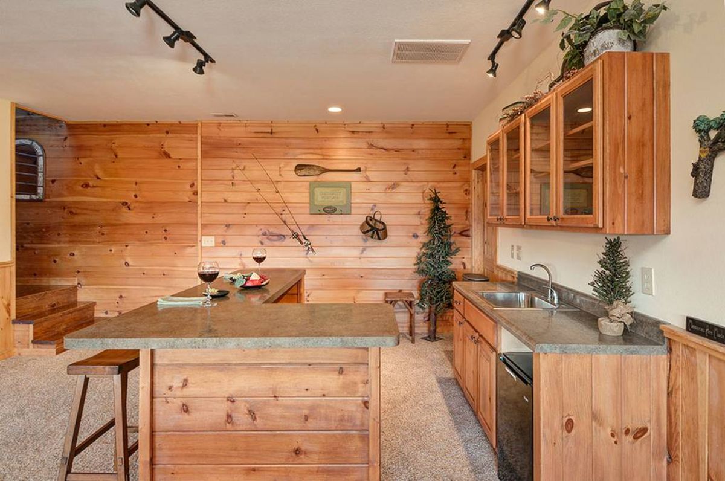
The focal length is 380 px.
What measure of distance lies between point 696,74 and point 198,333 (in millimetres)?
2228

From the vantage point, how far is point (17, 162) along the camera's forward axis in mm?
4457

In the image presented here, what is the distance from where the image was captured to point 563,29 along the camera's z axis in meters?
2.43

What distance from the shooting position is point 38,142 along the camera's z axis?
15.2 feet

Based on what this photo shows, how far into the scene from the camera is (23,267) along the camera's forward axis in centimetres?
472

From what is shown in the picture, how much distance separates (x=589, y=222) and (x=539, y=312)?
668 mm

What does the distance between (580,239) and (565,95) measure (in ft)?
2.91

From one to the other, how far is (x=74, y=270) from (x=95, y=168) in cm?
130

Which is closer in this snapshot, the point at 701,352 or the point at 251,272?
the point at 701,352

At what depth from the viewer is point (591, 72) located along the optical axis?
168 centimetres

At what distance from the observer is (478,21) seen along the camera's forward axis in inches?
92.4

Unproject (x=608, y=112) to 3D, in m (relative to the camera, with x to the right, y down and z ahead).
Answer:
(1.05, -0.55, 1.61)

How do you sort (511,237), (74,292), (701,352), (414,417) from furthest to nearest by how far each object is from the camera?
(74,292) > (511,237) > (414,417) > (701,352)

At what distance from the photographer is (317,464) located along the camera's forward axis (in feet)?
5.07

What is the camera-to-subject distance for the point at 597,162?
5.45ft

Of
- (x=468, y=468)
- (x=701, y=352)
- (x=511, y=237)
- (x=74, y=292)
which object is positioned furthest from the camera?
(x=74, y=292)

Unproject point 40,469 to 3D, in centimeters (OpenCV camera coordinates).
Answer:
(-187, 133, 219)

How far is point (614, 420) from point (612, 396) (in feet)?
0.33

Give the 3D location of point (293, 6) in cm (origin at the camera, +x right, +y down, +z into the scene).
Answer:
(-40, -136, 219)

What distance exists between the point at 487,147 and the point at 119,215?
4400 mm

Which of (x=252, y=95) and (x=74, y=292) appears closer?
(x=252, y=95)

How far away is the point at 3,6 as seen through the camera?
2203 mm

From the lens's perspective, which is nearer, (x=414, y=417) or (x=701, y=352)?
(x=701, y=352)
